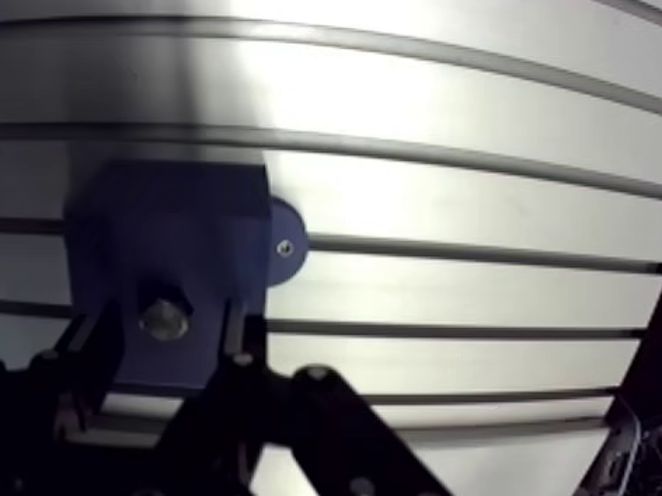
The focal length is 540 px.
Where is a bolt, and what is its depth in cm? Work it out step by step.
Pixel: (163, 322)
Edge pixels: (145, 308), (184, 333)
Size in the image = √((184 - 145)² + (333 - 308)²) = 46 px
Real size ≈ 1.7 cm
Distance from the camera = focal length × real size / size in the image = 540 × 1.7 / 46 = 20.0 cm
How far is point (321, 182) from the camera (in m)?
0.250
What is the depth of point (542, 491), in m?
0.350
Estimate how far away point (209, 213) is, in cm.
18.7
